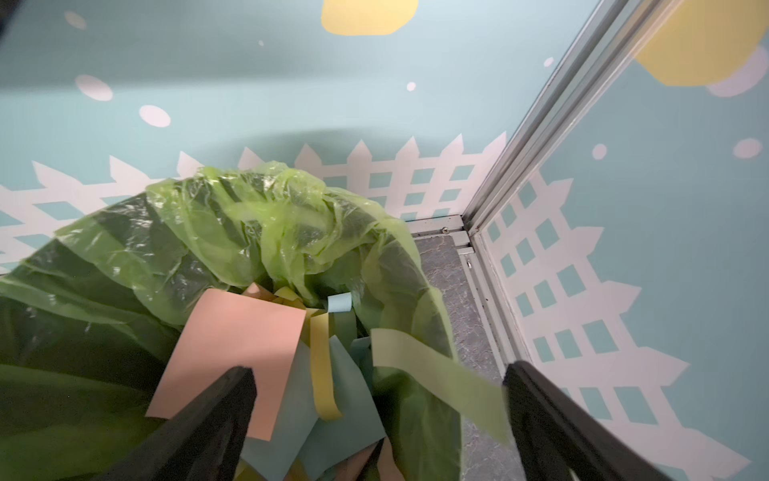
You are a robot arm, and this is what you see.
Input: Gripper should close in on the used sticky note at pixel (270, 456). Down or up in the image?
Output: Down
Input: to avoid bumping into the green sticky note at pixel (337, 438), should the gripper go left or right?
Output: Right
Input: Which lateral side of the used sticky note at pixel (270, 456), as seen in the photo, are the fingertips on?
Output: Right
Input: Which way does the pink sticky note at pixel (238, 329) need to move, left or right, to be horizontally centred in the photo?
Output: Right
